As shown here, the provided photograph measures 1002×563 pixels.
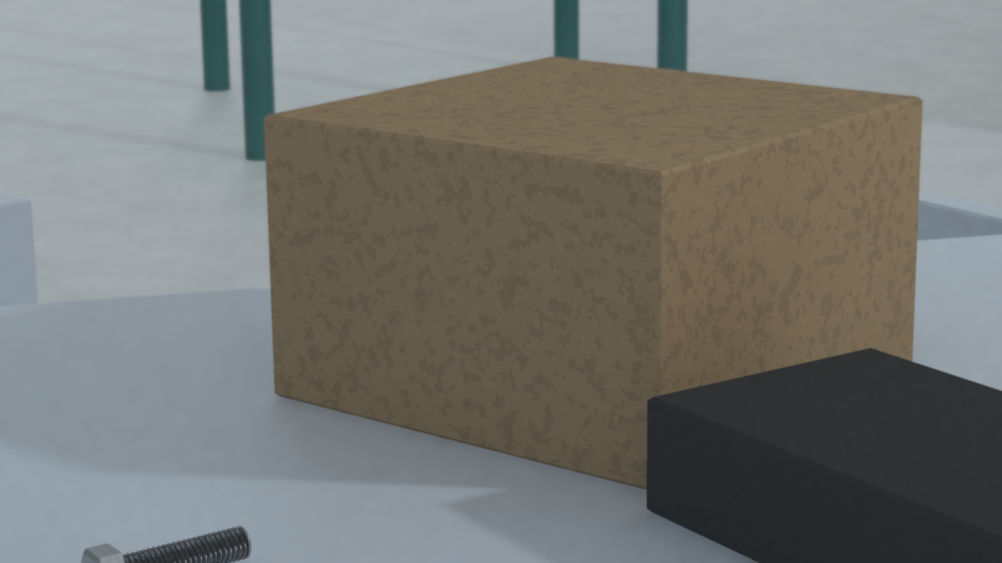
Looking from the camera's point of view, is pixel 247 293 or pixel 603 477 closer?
pixel 603 477

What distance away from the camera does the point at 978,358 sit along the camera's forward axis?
0.492 m

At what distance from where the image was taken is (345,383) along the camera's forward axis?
455 millimetres

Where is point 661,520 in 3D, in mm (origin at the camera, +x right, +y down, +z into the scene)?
(29, 44, 395)

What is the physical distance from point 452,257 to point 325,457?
0.047m

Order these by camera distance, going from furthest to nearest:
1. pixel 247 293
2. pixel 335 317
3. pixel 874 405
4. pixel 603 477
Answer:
pixel 247 293 → pixel 335 317 → pixel 603 477 → pixel 874 405

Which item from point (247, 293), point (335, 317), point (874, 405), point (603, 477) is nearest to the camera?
point (874, 405)

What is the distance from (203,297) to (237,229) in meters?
1.101

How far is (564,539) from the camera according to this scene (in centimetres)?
38.6

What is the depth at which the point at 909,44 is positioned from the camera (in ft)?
8.281

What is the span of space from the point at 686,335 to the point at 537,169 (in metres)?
0.042

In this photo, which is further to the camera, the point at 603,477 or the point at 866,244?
the point at 866,244

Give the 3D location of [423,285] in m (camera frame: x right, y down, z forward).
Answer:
(-0.016, 0.001, 0.435)

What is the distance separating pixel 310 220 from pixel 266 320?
0.271 feet

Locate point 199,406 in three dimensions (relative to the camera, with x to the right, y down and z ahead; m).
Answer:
(-0.065, 0.027, 0.464)

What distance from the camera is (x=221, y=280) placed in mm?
1495

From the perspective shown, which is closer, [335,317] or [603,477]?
[603,477]

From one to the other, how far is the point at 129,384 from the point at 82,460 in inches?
2.01

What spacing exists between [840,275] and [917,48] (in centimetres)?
210.2

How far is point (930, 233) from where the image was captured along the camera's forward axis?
651 mm

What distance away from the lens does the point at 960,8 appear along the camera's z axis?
283.4 centimetres

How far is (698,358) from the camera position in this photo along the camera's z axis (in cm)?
41.2

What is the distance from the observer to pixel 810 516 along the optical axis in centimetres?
36.0
